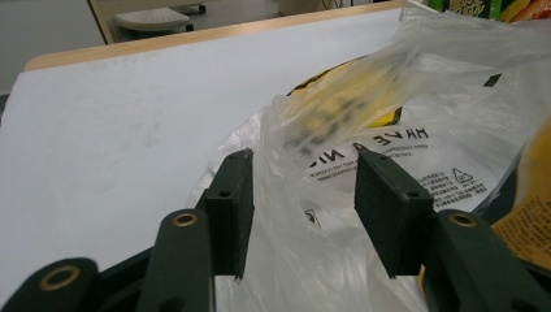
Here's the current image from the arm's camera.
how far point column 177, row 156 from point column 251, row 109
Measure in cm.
approximately 9.2 centimeters
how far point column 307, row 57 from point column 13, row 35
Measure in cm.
approximately 126.3 centimeters
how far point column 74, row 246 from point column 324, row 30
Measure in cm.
approximately 41.5 centimeters
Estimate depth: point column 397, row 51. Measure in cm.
approximately 17.5 centimeters
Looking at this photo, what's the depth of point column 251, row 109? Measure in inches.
approximately 11.6 inches
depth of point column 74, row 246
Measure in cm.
approximately 18.5 centimeters
